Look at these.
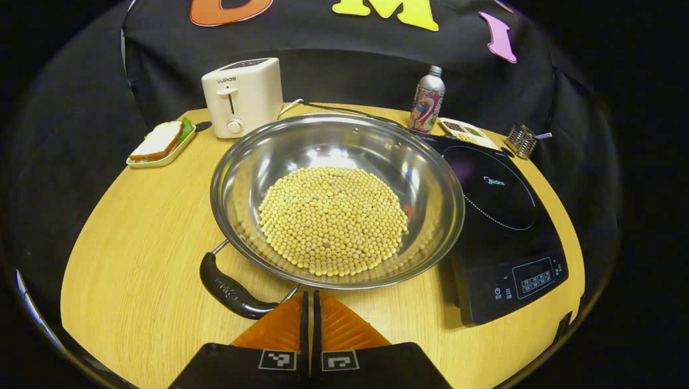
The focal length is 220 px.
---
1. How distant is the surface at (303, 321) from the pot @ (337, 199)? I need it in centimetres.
16.8
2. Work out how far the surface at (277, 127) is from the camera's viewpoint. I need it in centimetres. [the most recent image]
25.7
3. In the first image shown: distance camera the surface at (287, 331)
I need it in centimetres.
8.5
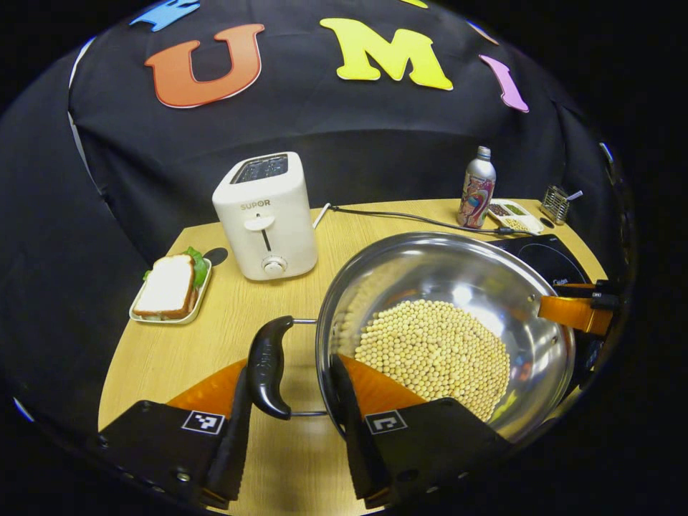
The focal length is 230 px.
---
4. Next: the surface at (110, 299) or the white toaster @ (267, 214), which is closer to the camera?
white toaster @ (267, 214)
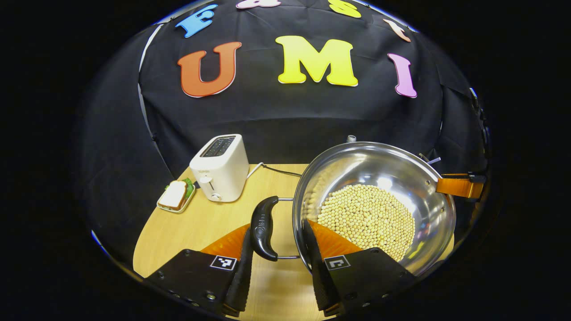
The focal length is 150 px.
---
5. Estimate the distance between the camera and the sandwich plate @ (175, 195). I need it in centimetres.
35.8
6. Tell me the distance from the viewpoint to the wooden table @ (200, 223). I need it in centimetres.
32.3
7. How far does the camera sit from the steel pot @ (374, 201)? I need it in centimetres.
19.8
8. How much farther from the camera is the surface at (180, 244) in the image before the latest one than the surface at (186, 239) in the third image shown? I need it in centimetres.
13.8
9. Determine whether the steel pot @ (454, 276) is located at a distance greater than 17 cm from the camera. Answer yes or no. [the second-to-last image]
yes
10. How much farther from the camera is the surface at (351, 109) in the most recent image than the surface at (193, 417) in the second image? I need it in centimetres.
50.1
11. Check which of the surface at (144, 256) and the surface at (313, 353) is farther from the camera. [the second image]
surface at (144, 256)
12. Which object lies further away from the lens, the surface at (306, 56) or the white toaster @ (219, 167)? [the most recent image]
surface at (306, 56)
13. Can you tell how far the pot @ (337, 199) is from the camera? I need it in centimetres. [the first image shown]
24.8
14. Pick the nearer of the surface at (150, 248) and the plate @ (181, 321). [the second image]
plate @ (181, 321)
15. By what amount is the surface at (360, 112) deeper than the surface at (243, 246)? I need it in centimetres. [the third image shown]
46.9
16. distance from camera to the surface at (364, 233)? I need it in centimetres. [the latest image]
15.9
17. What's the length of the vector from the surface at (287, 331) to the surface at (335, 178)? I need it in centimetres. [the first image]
21.6
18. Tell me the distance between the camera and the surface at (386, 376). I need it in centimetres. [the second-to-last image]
11.3
